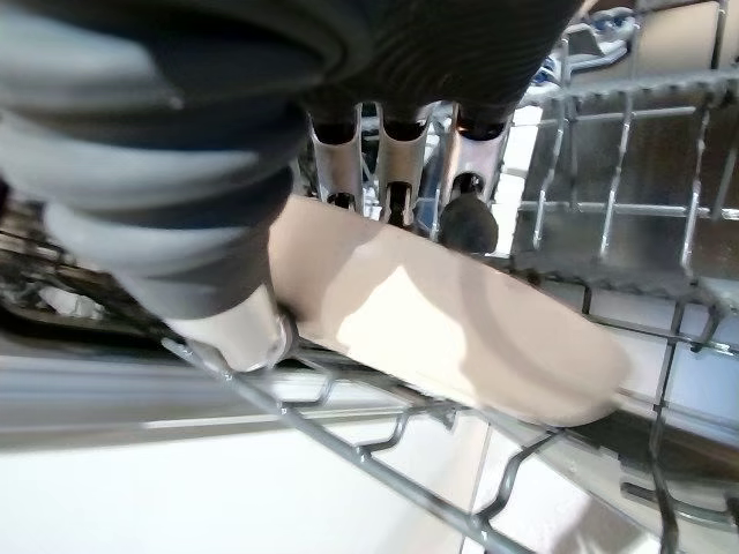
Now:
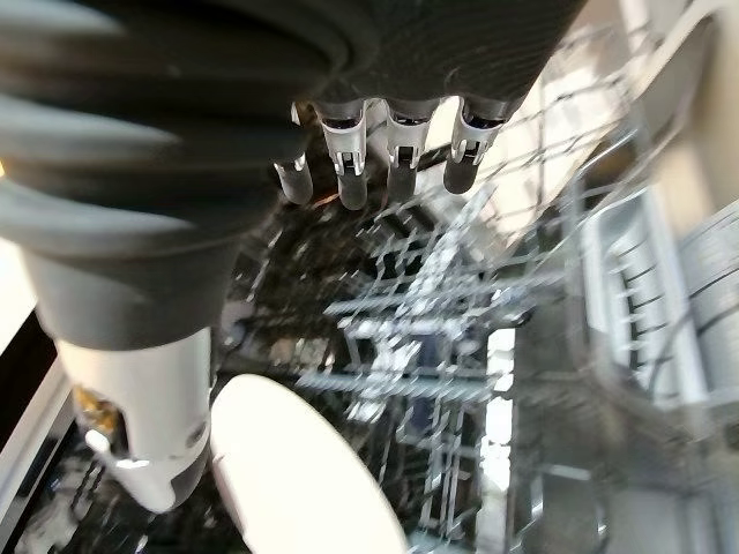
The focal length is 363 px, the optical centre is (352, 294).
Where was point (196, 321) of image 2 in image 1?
on the gripper
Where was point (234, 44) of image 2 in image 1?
on the gripper
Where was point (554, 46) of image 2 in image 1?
on the gripper
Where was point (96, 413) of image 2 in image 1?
moved
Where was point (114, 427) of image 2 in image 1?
on the gripper
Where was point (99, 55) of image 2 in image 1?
on the gripper
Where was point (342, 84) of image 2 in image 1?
on the gripper
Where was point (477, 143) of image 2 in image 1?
moved
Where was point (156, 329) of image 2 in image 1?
on the gripper
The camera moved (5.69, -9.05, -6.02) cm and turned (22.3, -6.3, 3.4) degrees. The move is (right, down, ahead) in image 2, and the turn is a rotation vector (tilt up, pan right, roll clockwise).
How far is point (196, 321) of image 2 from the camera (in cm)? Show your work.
Match in image 1: it moves with the camera, so can't triangulate
Depth ≈ 6.8 cm
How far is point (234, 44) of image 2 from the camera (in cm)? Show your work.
Match in image 1: it moves with the camera, so can't triangulate
Depth ≈ 4.7 cm
